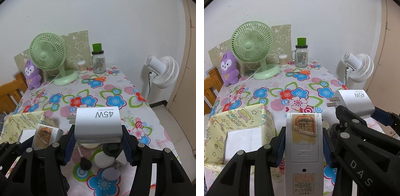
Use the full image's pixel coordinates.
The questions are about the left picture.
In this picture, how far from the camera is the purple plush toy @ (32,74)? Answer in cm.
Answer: 49.7 centimeters.
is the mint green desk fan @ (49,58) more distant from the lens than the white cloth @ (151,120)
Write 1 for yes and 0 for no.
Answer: 1
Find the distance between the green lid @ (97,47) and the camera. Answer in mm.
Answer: Depth: 465 millimeters.
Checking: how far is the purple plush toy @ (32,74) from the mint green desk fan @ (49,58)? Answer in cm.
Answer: I get 24.7 centimeters.
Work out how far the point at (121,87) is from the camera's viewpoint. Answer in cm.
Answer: It's about 43.2 centimeters away.
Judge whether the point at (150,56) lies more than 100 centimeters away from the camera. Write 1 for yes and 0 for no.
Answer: 0
